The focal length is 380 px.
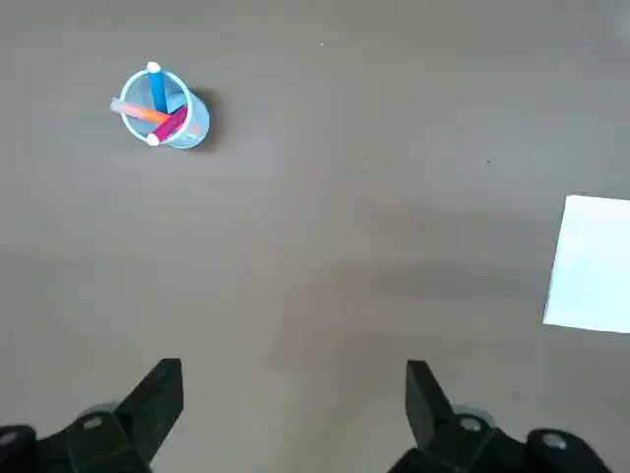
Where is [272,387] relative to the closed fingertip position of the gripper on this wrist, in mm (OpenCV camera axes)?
(-67, 196, 489)

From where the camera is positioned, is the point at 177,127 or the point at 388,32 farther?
the point at 388,32

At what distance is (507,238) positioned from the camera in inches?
23.61

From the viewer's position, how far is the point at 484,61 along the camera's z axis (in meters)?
0.56

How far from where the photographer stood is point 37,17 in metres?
0.56

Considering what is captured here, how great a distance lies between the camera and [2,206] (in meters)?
0.60

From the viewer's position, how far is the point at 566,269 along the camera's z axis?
0.60 meters

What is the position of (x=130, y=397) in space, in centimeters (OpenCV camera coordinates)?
(-5.5, 4.6, 11.1)

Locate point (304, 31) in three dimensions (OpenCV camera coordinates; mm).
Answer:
(-18, -307, 553)

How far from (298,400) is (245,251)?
27.0cm

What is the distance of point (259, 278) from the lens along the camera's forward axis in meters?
0.61

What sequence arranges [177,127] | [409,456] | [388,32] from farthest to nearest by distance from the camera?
[388,32], [177,127], [409,456]

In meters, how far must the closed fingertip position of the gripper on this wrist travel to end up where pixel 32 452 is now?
0.09

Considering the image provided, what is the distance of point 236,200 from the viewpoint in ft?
1.95

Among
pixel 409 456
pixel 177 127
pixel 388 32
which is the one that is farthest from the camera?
pixel 388 32

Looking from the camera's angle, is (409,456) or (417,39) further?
(417,39)

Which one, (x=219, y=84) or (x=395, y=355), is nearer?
(x=219, y=84)

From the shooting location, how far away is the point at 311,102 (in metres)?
0.57

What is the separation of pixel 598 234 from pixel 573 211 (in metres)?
0.06

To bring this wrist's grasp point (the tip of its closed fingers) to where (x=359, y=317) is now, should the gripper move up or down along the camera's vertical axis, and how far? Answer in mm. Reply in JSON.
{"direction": "down", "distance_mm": 73}

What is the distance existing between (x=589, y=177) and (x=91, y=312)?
822mm

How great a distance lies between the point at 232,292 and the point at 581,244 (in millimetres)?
559

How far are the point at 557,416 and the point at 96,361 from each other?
2.590ft

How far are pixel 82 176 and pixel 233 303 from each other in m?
0.31

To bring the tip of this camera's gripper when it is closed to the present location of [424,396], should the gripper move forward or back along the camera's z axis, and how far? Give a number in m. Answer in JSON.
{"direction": "back", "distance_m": 0.045}

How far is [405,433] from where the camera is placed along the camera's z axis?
2.151 feet

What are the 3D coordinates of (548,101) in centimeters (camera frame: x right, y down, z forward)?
(34.7, -20.9, 56.6)
